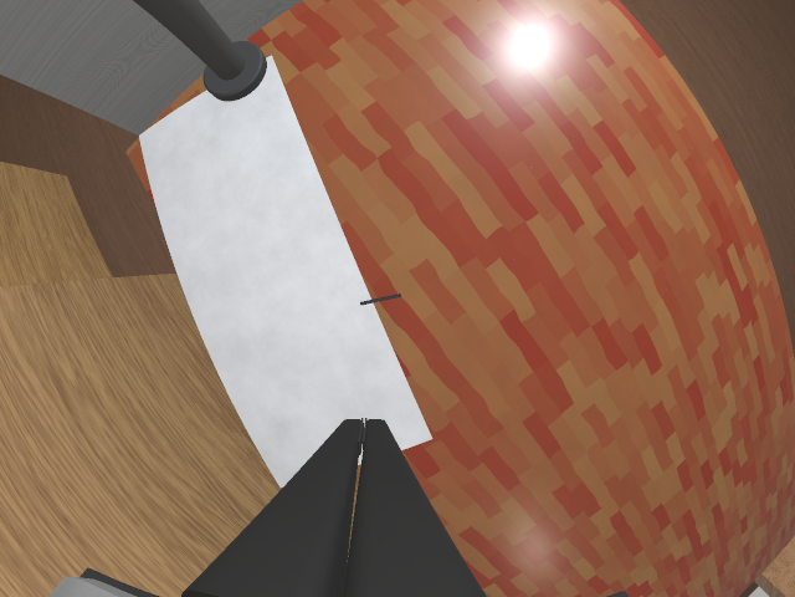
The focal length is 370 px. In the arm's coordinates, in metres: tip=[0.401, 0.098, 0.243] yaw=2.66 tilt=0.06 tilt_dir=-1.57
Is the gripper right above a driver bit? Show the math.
Driver bit: at (380, 299)
Spot straight below the gripper: (388, 314)
Offset right in the image ≈ -0.008 m
Offset up in the image ≈ 0.018 m
Image right, in the arm's axes = (cos(yaw), sin(yaw)) = (cos(2.66), sin(2.66)) = (-0.886, 0.463)
Image up, in the arm's axes = (-sin(yaw), cos(yaw)) = (-0.463, -0.886)
Move = offset right · image right + offset up · image up = -0.008 · (-0.886, 0.463) + 0.018 · (-0.463, -0.886) = (-0.001, -0.020) m
Target = tip + move = (0.401, 0.098) + (-0.001, -0.020) = (0.400, 0.078) m
Length of the move = √((-0.001)² + (-0.020)²) = 0.02002 m
Lined up (within 0.02 m)? 0.02002 ≥ 0.02, so no
